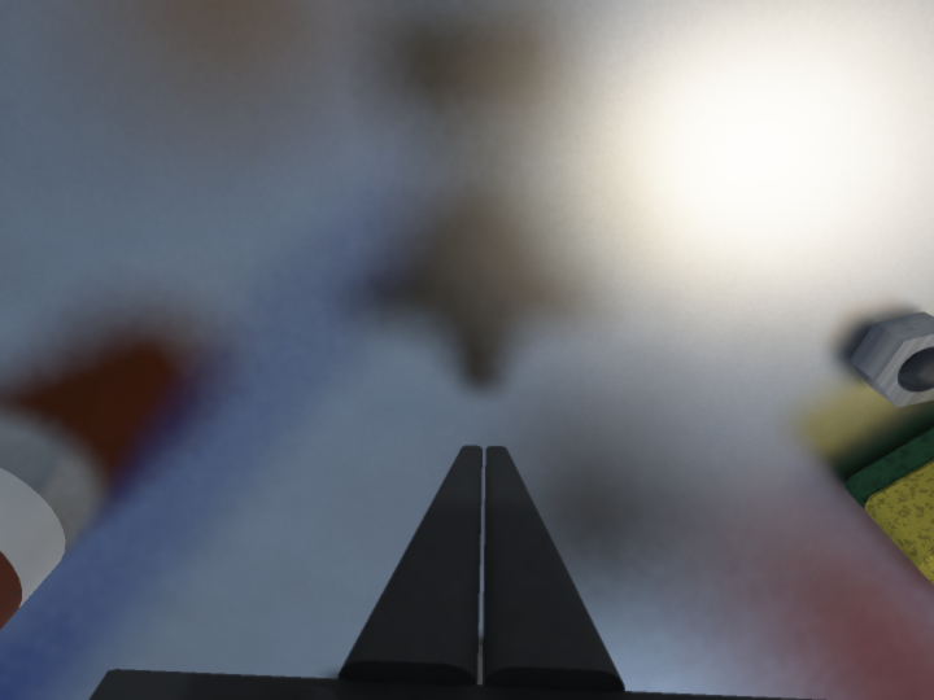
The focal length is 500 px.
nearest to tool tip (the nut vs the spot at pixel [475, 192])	The spot at pixel [475, 192].
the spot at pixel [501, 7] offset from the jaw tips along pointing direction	2 cm.
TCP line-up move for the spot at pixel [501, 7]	Right 0 cm; up 8 cm.
